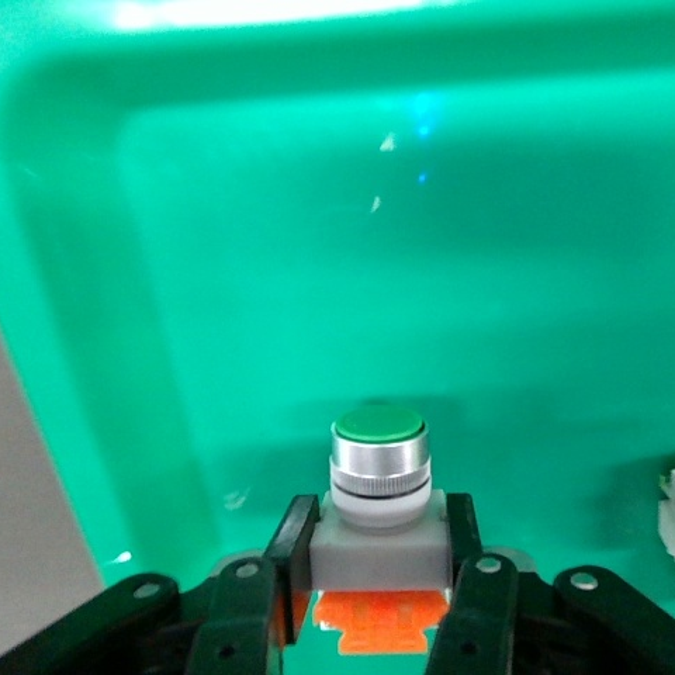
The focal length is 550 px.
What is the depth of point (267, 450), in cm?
17.8
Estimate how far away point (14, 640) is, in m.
0.222
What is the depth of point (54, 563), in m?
0.205
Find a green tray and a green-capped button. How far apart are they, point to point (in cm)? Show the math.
Green tray: at (561, 228), depth ≈ 14.7 cm
Green-capped button: at (371, 422), depth ≈ 15.3 cm
Gap across the image ≈ 7.4 cm
Depth gap = 15.3 − 14.7 = 0.6 cm
Straight-line distance = √(gap across the image² + depth gap²) = √(7.4² + 0.6²) = 7.4 cm
